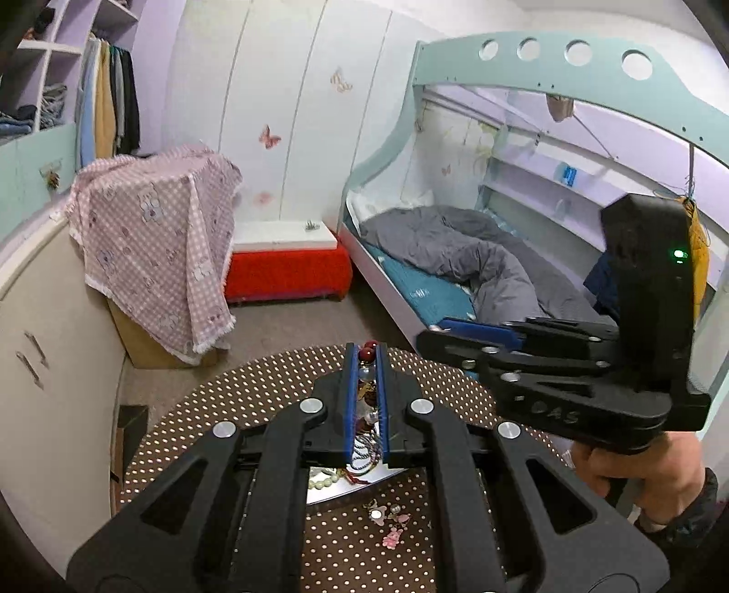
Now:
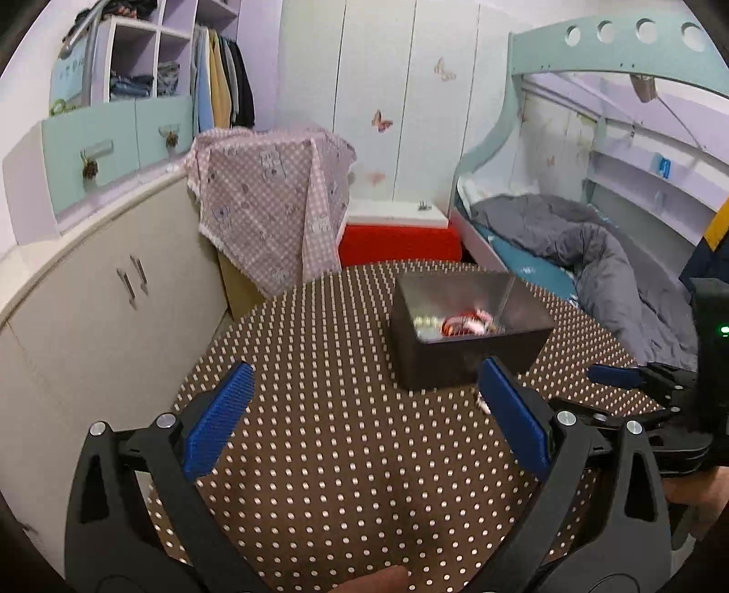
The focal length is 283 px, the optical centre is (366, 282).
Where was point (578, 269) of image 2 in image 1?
[475, 286]
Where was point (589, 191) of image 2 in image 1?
[486, 197]
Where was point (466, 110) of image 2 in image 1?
[360, 122]
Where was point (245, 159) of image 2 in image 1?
[123, 200]
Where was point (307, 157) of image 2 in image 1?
[185, 195]
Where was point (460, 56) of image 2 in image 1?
[361, 65]
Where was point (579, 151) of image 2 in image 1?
[477, 158]
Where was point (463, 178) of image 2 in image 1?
[352, 193]
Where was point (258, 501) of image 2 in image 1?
out of view
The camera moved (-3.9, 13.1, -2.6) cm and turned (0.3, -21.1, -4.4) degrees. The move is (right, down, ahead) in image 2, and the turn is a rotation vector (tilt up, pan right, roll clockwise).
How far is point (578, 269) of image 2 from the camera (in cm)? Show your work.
Match in image 1: (475, 286)
Lens distortion: too large to triangulate
Estimated depth ~ 97.4 cm
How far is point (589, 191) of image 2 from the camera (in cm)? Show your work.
Match in image 1: (486, 197)
Lens distortion: too large to triangulate
Estimated depth ~ 161.5 cm
